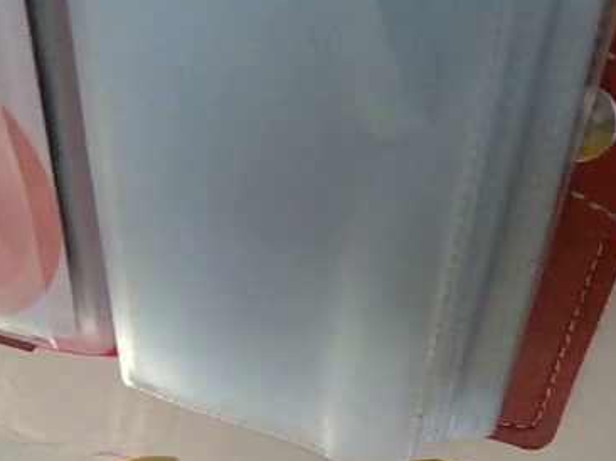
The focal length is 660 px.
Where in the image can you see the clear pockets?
(288, 137)

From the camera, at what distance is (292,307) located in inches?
3.94

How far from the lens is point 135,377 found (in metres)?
0.117

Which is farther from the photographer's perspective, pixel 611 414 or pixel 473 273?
pixel 611 414

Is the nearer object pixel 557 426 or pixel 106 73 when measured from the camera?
pixel 106 73

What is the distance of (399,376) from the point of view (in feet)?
0.331

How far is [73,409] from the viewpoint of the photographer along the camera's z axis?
0.500 ft

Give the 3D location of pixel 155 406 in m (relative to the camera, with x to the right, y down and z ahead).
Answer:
(-0.034, 0.039, 0.145)

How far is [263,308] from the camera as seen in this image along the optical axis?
0.333 feet

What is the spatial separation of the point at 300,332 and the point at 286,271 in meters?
0.011

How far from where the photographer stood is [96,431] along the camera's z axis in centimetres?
15.5

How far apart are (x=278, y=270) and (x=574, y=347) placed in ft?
0.165

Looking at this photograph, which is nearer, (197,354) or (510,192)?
(510,192)

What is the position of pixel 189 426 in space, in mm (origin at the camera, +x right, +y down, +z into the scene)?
(-27, 44, 145)

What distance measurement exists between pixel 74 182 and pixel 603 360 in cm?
9.2

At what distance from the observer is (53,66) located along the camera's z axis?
0.316ft

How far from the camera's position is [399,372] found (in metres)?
0.100
